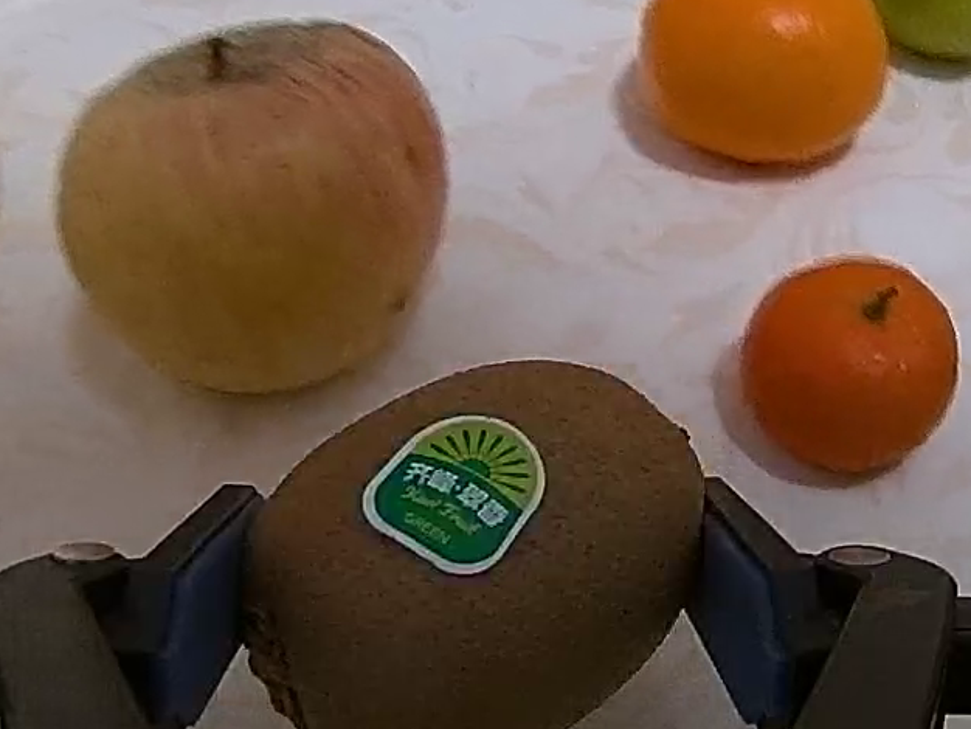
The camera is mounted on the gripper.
What does the kiwi measure across? [cm]

Around 5.8 cm.

In this picture, how far from the camera is the kiwi? [cm]

Around 11.6 cm.

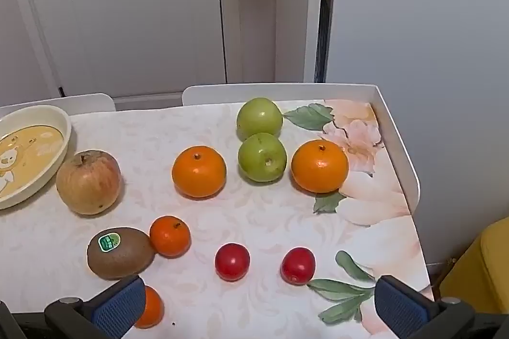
What does the green fruit seen at (261,157) measure across? [cm]

Around 5.2 cm.

In this picture, how far from the camera is the kiwi? [cm]

Around 30.6 cm.

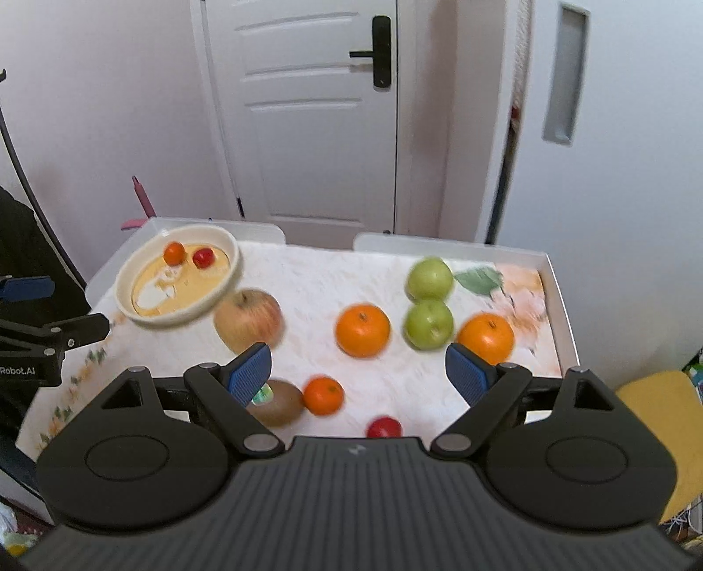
What does the green apple seen at (428,328) measure across? [cm]

Around 5.2 cm.

In this picture, how far from the camera is the kiwi? [cm]

Around 26.8 cm.

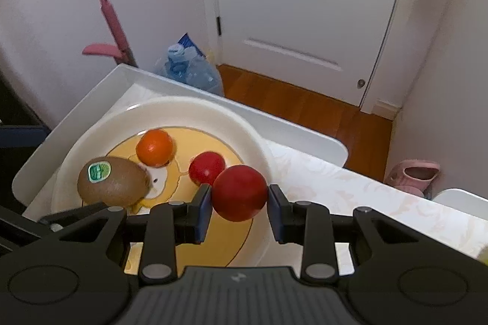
What does the small orange fruit seen at (156,147) measure across? [cm]

Around 3.2 cm.

In this picture, how far from the camera is the kiwi? [cm]

Around 21.0 cm.

